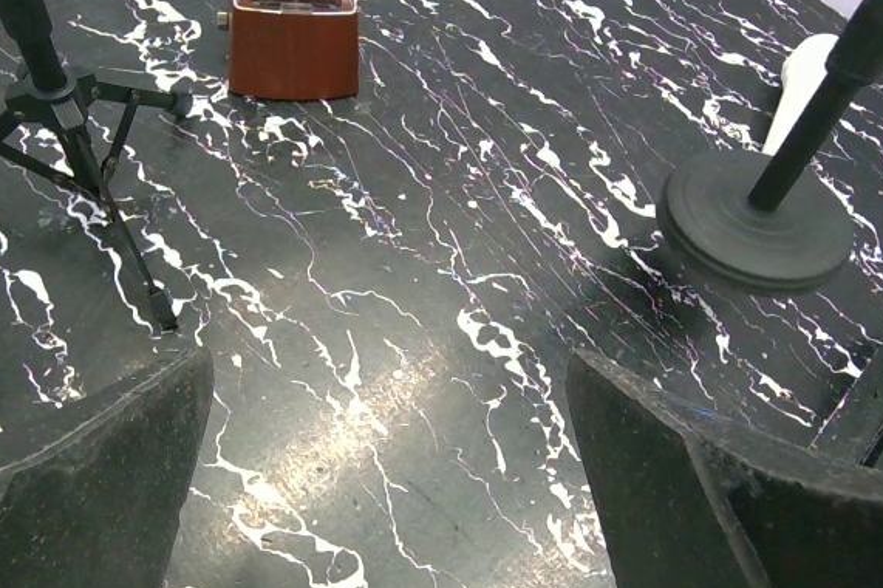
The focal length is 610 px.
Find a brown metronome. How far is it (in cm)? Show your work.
Location: (289, 22)
Endpoints: (232, 6), (356, 6)
Apparent size = 356 - 232 = 124 px
Real size: about 7.8 cm
Distance = focal length * real size / apparent size = 610 * 7.8 / 124 = 38.4 cm
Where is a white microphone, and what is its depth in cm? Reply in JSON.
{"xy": [804, 71], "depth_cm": 50.1}
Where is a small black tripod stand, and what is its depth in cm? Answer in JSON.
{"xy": [53, 95], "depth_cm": 28.1}
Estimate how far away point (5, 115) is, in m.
0.300
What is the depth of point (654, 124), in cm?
48.7
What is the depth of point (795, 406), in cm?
38.4
